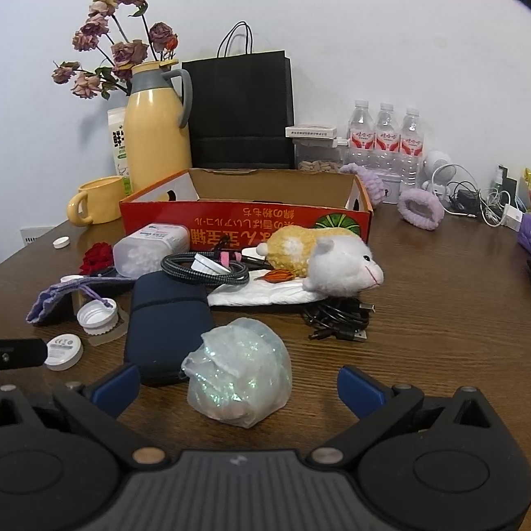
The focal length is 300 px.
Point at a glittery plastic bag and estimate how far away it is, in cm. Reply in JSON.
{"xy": [239, 369], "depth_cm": 15.7}
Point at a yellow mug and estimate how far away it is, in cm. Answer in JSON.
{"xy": [99, 196], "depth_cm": 51.5}
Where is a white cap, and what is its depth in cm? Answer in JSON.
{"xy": [65, 349], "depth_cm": 23.4}
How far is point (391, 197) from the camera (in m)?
0.576
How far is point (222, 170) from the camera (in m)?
0.552
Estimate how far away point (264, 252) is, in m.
0.312
